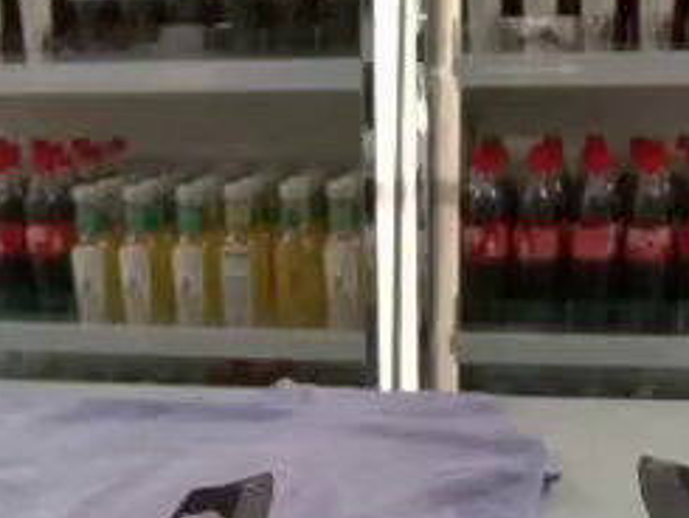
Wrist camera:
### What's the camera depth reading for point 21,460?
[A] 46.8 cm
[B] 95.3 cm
A

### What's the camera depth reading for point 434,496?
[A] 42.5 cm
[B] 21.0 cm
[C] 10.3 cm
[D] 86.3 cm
A

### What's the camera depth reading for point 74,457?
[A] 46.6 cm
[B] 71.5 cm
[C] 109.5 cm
A

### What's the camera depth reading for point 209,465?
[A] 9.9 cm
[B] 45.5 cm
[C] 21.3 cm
B

